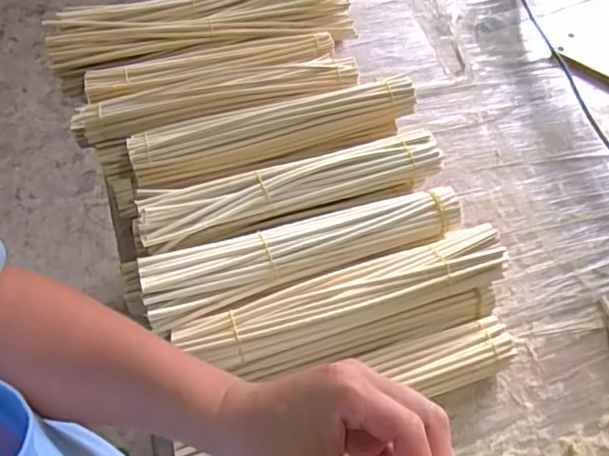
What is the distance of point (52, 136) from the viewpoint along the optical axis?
1854 mm

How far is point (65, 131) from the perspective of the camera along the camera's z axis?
1865 mm

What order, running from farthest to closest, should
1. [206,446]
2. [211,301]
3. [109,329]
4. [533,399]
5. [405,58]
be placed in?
[405,58] > [533,399] > [211,301] > [109,329] > [206,446]

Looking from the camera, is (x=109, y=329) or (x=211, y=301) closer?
(x=109, y=329)

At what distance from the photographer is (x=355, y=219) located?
2.261 feet

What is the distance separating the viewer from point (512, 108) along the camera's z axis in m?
0.897

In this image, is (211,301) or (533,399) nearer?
(211,301)

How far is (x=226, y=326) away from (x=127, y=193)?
25.4cm

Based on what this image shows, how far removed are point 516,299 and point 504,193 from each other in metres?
0.158

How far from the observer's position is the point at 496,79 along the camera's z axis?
0.916 m

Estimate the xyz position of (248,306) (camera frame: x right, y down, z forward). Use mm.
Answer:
(-62, 82, 630)

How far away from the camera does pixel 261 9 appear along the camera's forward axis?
92.5 centimetres

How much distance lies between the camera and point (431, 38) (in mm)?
954

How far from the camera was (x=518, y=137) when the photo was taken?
877 millimetres

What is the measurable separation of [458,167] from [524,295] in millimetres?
198

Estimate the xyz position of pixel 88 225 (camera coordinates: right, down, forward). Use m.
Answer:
(-0.658, -0.009, 1.683)

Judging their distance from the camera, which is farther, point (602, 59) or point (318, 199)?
point (602, 59)

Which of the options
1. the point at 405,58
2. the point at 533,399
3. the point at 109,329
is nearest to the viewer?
the point at 109,329

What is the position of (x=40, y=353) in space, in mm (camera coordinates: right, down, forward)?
(-176, 83, 376)

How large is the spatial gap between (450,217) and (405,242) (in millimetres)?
64

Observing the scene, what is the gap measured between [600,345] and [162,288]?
52.5cm

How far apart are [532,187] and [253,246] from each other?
0.429 meters

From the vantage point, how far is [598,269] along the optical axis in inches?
30.87
